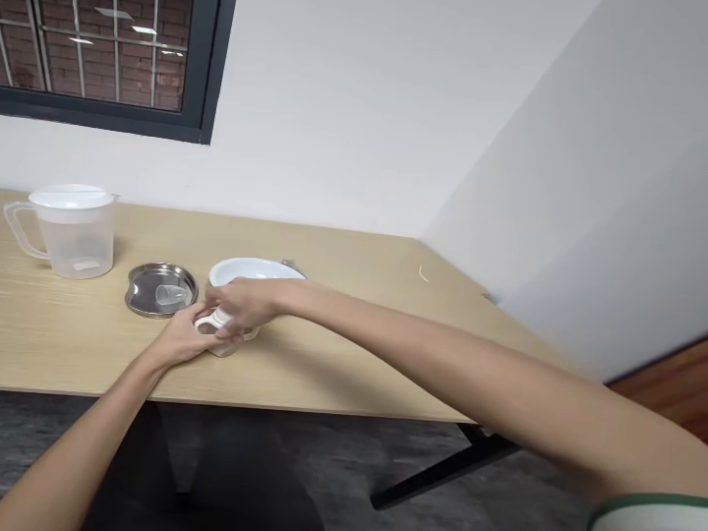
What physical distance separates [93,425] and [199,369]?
6.66 inches

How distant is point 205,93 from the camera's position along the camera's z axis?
73.7 centimetres

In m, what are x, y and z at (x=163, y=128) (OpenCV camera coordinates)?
(-0.518, -0.532, 0.736)

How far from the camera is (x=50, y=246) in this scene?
1.308 feet

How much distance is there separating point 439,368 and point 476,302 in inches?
28.02

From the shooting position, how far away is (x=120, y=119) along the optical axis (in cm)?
68.0

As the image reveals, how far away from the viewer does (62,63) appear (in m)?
1.091

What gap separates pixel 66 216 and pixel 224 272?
31.7 cm

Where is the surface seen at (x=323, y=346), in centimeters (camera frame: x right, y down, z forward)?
(-5.0, 17.8, 53.7)

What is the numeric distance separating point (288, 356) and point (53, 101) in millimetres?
1056

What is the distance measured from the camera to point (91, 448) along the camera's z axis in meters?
0.235

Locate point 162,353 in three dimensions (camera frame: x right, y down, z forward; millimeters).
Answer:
(-233, 155, 343)

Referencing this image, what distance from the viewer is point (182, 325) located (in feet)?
1.233

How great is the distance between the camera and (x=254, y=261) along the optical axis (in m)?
0.599

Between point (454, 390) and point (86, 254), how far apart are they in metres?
0.613

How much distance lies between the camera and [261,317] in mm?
333

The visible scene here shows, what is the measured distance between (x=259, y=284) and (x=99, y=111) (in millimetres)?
900

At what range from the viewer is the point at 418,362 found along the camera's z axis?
0.941 ft
